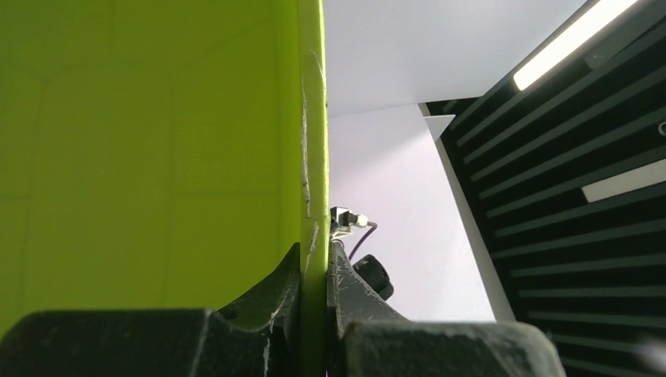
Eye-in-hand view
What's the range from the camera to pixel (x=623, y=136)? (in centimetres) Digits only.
191
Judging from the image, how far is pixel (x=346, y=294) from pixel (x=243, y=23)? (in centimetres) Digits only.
14
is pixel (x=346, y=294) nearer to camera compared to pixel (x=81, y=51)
yes
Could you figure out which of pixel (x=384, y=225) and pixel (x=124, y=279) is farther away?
pixel (x=384, y=225)
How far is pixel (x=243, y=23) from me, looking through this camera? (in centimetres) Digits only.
16
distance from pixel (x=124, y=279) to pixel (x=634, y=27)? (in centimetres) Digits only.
230
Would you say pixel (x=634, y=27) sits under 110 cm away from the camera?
no
